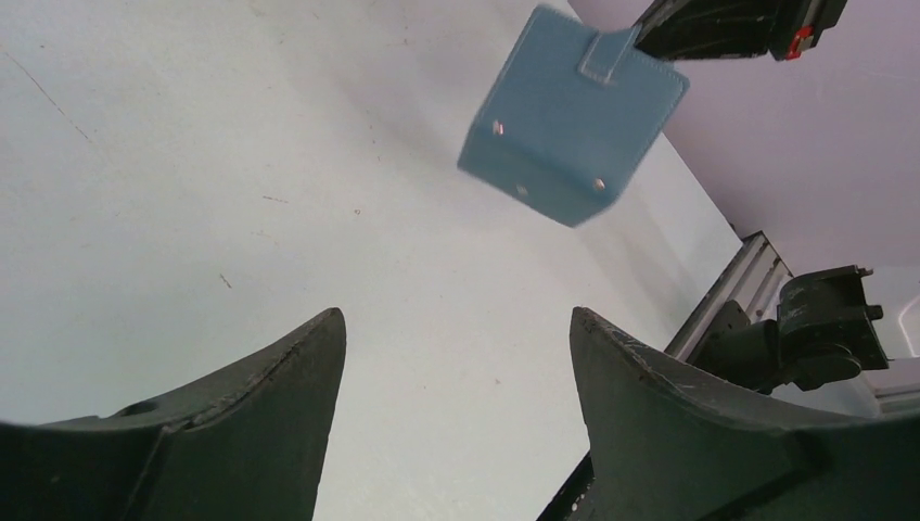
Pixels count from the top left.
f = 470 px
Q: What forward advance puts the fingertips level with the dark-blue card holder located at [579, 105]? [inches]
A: Around 6.7 inches.
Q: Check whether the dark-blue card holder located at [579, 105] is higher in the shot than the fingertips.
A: Yes.
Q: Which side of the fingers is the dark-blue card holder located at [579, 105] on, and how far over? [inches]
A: Right: 2.9 inches.
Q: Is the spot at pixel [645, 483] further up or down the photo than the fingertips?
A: Down.
